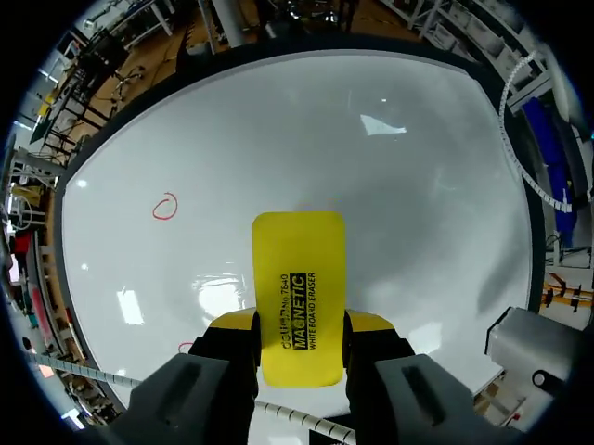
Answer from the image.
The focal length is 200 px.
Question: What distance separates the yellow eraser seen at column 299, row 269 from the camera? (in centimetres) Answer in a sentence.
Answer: The distance from the camera to the yellow eraser seen at column 299, row 269 is 9.3 centimeters.

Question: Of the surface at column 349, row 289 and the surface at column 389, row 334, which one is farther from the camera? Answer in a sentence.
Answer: Comparing the surface at column 389, row 334 with the surface at column 349, row 289, the object at greater depth is the surface at column 349, row 289.

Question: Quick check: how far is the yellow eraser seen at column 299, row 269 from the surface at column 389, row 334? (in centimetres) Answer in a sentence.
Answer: The segment joining the yellow eraser seen at column 299, row 269 and the surface at column 389, row 334 has a length of 5.3 centimeters.

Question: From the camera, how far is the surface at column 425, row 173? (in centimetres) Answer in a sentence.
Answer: The scene depth at the surface at column 425, row 173 is 15.9 centimeters.

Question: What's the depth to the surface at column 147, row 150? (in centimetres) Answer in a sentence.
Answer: The photo places the surface at column 147, row 150 at a depth of 16.7 centimeters.

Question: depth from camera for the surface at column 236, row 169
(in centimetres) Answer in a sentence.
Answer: The surface at column 236, row 169 has a depth from the camera of 16.3 centimeters.

